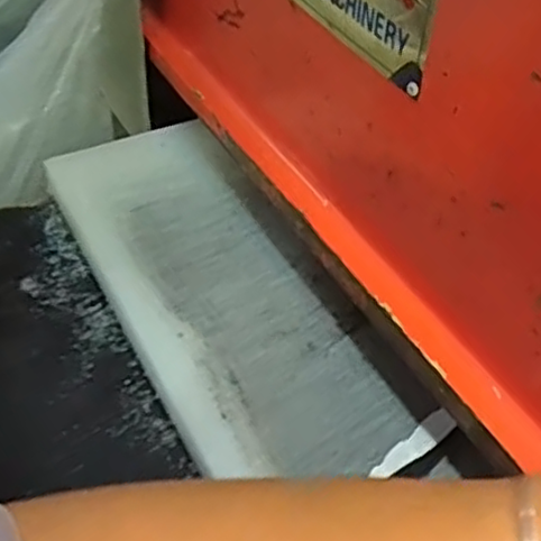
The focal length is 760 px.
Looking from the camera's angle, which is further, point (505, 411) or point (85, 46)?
point (85, 46)

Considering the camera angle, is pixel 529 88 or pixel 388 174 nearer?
pixel 529 88

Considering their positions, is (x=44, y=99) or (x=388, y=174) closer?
(x=388, y=174)

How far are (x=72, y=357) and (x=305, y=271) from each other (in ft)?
0.609

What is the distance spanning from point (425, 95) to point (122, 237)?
299mm

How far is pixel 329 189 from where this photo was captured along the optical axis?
1.828 ft

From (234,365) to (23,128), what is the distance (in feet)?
0.953

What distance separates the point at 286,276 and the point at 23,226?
22.7cm

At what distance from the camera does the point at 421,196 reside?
46.1 cm

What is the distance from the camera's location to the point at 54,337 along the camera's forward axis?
1.977ft

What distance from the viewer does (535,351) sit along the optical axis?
0.415 metres

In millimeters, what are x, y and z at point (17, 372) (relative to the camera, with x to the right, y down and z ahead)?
(-179, 71, 578)

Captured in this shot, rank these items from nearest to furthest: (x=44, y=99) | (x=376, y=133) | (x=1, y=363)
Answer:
(x=376, y=133)
(x=1, y=363)
(x=44, y=99)

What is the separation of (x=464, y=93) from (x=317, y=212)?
0.206 metres

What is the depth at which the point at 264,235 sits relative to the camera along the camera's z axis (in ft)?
2.079

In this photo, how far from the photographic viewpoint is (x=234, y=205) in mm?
656

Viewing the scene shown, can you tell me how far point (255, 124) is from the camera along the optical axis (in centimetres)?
61.8

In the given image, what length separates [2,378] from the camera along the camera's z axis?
57.3 cm

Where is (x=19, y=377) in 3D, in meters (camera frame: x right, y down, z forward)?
(-0.176, 0.075, 0.576)

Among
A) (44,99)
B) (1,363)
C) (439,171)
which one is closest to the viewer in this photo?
(439,171)

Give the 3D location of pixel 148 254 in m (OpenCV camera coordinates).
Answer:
(-0.095, -0.014, 0.620)

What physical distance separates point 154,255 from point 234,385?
13.7cm

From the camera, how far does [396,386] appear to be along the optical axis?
54.4 centimetres
